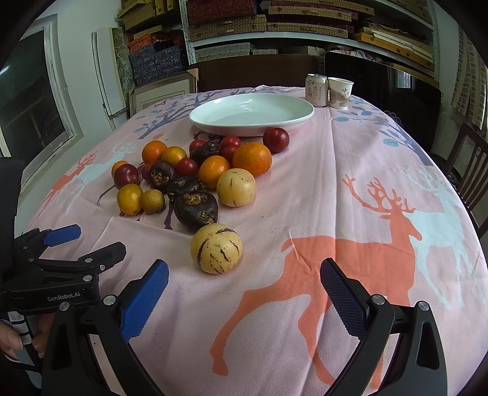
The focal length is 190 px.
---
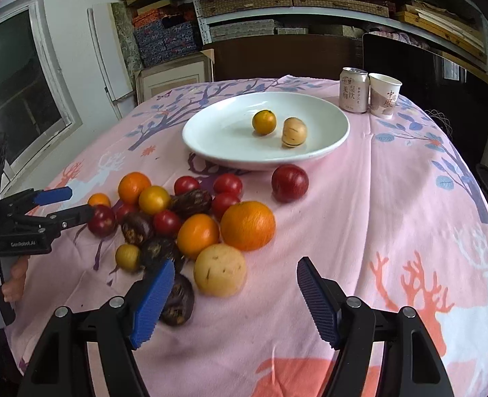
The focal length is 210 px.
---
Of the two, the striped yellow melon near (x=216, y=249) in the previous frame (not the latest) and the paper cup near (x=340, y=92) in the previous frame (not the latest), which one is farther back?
The paper cup is further.
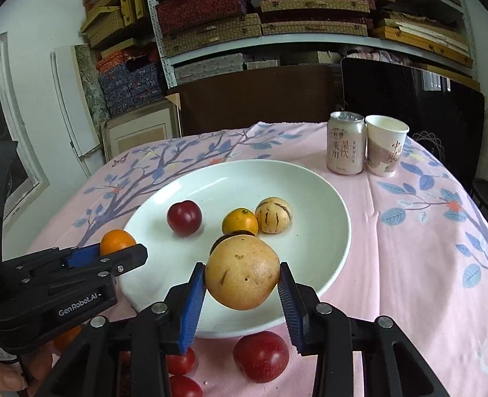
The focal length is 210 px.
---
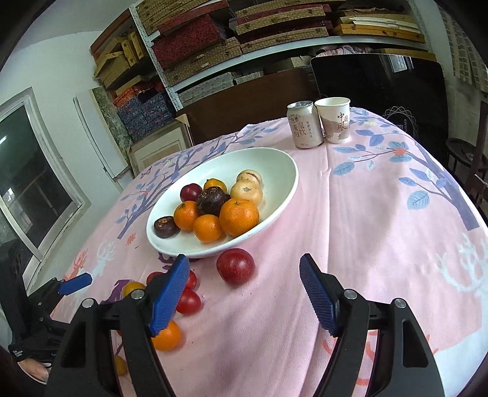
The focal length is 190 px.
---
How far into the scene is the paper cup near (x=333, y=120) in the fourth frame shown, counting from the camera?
Approximately 293 millimeters.
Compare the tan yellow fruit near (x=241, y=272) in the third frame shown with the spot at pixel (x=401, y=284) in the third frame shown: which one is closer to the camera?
The tan yellow fruit near (x=241, y=272) in the third frame shown, it seems.
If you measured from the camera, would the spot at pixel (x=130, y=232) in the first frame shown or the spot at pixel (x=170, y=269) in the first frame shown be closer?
That's the spot at pixel (x=170, y=269) in the first frame shown.
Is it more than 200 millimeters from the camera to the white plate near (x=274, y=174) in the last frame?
Yes.
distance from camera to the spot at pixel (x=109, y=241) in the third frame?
The depth is 146 millimeters.
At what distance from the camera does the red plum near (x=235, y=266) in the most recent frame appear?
Roughly 170 millimeters from the viewpoint.
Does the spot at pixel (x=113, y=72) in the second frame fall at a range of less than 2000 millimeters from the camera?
Yes.
